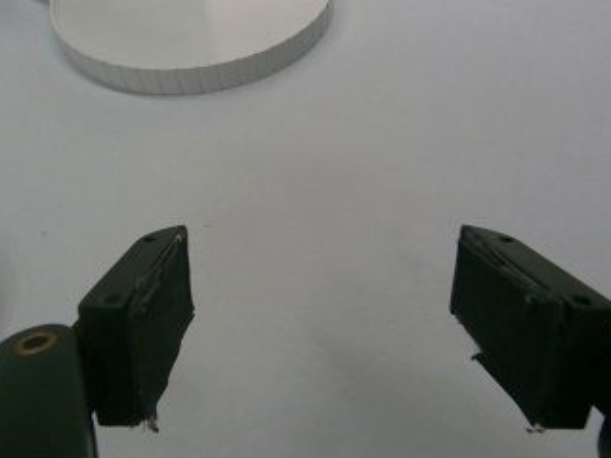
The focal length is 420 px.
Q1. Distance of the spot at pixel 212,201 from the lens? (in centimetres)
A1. About 17.7 cm

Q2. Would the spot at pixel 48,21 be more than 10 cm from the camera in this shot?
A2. Yes

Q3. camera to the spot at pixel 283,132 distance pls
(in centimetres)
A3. About 19.9 cm

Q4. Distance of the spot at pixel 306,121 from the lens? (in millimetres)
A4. About 203 mm

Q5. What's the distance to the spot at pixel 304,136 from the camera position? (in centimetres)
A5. About 19.8 cm

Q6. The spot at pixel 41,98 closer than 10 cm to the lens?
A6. No

